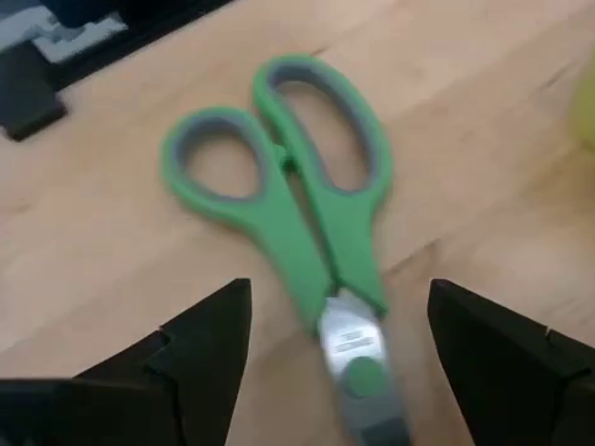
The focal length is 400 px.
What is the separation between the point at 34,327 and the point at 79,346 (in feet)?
0.07

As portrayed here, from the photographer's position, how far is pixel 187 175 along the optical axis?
0.531 feet

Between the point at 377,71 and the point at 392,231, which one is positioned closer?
the point at 392,231

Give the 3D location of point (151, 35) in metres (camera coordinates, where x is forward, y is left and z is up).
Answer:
(0.198, 0.072, 0.093)

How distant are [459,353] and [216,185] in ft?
0.35

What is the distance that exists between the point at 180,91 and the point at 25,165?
76 mm

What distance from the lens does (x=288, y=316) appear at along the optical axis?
0.13 meters

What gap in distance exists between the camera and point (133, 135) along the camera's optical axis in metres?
0.18

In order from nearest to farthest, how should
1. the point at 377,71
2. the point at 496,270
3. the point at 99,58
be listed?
the point at 496,270, the point at 377,71, the point at 99,58

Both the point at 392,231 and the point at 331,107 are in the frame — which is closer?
the point at 392,231

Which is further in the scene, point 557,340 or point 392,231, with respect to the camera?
point 392,231

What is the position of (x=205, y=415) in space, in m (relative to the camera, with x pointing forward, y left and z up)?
(0.070, 0.016, -0.034)

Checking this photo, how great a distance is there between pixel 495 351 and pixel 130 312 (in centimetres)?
11.9

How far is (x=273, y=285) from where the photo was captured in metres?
0.13

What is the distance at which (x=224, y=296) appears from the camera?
0.296 ft

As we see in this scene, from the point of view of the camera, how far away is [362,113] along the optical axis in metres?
0.15

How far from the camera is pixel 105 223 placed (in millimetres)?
161

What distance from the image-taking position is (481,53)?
0.16m

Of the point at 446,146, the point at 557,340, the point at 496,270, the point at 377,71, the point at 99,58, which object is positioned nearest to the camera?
the point at 557,340

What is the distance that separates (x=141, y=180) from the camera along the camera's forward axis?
16.8cm

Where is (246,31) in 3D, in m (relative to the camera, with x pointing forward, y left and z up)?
(0.194, 0.025, 0.093)

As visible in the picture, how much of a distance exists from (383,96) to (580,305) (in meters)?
0.10

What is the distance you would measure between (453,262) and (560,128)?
0.214 ft
